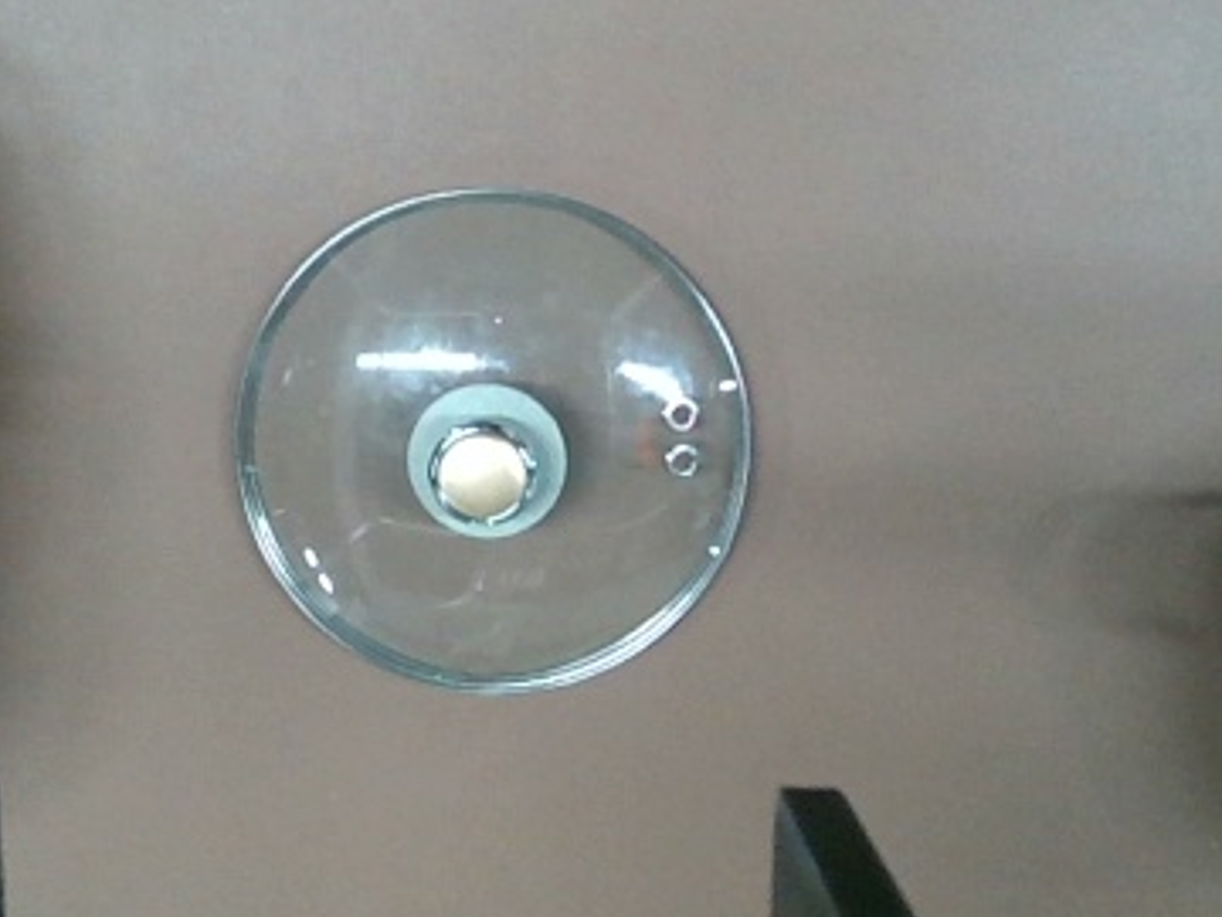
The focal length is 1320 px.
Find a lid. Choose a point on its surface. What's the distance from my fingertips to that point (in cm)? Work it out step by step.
Where the fingertips would meet: pixel (389, 858), depth ≈ 16.4 cm
Lid: pixel (493, 439), depth ≈ 56.0 cm
Ahead = object depth - fingertip depth = 56.0 - 16.4 = 39.6 cm
Right of the fingertips ≈ 1.9 cm
Down from the fingertips ≈ -2.9 cm
Total distance = sqrt(ahead^2 + right^2 + down^2) = sqrt(39.6^2 + 1.9^2 + (-2.9)^2) = 39.8 cm
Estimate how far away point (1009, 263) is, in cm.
58.7
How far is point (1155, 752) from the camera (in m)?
0.618
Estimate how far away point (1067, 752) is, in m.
0.621
